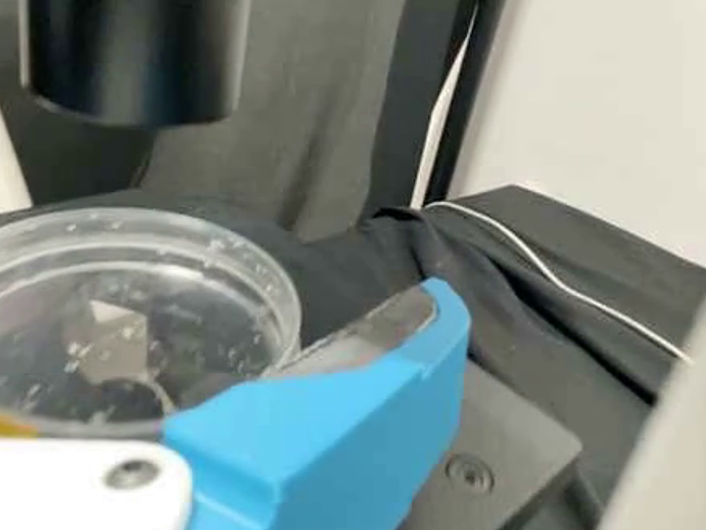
(1) Quick one: depth of the spot at pixel <575, 359>? A rough figure will do.
Solution: About 56 cm
(2) what is distance of the spot at pixel <647, 146> to the camera
A rough figure will do.
Solution: About 72 cm
(3) In this picture, how far from the camera is the spot at pixel <705, 246>? A rough figure will do.
Solution: About 72 cm
(4) Depth of the spot at pixel <537, 210> from the viewer? A rough figure will do.
Solution: About 75 cm
(5) The spot at pixel <559, 233>: less than 30 cm from camera?
Solution: Nope
